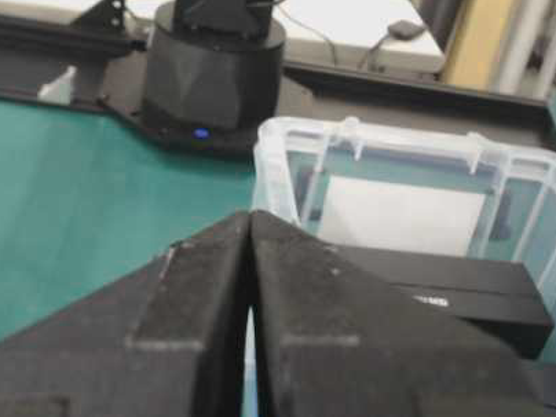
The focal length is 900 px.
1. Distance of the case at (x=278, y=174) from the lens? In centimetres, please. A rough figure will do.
46 centimetres
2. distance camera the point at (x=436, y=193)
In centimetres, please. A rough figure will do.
54 centimetres
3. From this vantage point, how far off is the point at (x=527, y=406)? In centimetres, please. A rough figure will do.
8 centimetres
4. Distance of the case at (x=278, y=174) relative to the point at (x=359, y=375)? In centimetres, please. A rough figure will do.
38 centimetres
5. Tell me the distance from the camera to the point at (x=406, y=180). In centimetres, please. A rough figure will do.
53 centimetres
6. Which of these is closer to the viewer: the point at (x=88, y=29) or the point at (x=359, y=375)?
the point at (x=359, y=375)
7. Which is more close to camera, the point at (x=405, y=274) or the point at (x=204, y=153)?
the point at (x=405, y=274)
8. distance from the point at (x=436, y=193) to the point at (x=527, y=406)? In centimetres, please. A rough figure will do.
46 centimetres
